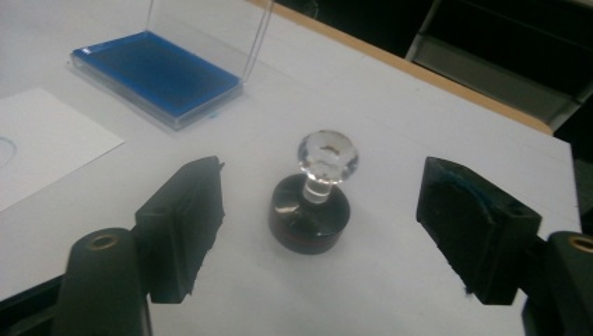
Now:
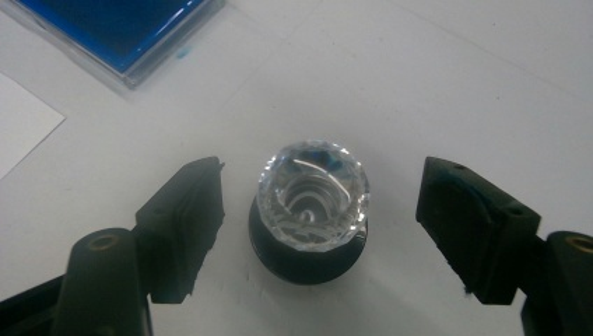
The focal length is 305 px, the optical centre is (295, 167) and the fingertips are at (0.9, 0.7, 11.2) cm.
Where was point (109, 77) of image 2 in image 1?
[162, 123]
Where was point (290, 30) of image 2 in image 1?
[287, 112]
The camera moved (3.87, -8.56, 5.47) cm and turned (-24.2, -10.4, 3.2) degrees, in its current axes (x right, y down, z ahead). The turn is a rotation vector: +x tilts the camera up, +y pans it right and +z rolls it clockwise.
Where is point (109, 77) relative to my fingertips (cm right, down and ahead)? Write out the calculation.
Match in image 1: (162, 123)
Lens distortion: small
Corrected for the turn = (162, 123) rotated by (24.2, 10.4, -3.2) degrees = (203, -11)
Disparity in x = 203 - 109 = 94 px
Pixels from centre = 203 - 295 = -92 px
Depth = (focal length * move right - pixels from centre * move ahead) / disparity = (305 * 3.87 - (-92) * 5.47) / 94 = (1180.35 - (-503.24)) / 94 = 1683.59 / 94 = 17.9 cm
Right of the camera = (x - centre x) * depth / focal length = (109 - 295) * 17.9 / 305 = -10.9 cm
Down from the camera = (y - centre y) * depth / focal length = (77 - 167) * 17.9 / 305 = -5.3 cm
Offset = (right, down, depth) - fingertips = (-10.9, -5.3, 17.9) - (0.9, 0.7, 11.2) = (-11.8, -6.0, 6.7) cm
Would the fingertips close on that exact spot? no
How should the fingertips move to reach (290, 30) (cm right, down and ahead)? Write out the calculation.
Match in image 1: (287, 112)
Lens distortion: small
Corrected for the turn = (287, 112) rotated by (24.2, 10.4, -3.2) degrees = (340, -45)
Disparity in y = -45 - 30 = -75 px
Pixels from centre = -45 - 167 = -212 px
Depth = (focal length * move down - pixels from centre * move ahead) / disparity = (305 * (-8.56) - (-212) * 5.47) / (-75) = (-2610.8 - (-1159.64)) / (-75) = -1451.16 / (-75) = 19.3 cm
Right of the camera ≈ -0.4 cm
Down from the camera ≈ -8.8 cm
Offset = (right, down, depth) - fingertips = (-0.4, -8.8, 19.3) - (0.9, 0.7, 11.2) = (-1.3, -9.5, 8.1) cm
Would the fingertips close on that exact spot? no
